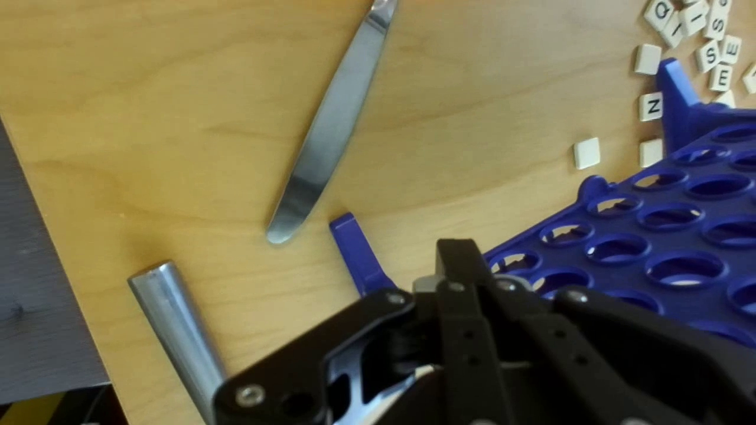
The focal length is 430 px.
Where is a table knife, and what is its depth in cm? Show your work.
Location: (336, 117)
Opposite edges: (316, 113), (352, 129)
Span in pixels = √((352 − 316)² + (129 − 113)²) = 39 px
Actual span ≈ 2.2 cm
Distance from the camera = focal length × actual span / span in pixels = 430 × 2.2 / 39 = 24.3 cm
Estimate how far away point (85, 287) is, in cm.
21.9
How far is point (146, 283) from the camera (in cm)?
20.8
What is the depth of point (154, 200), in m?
0.22
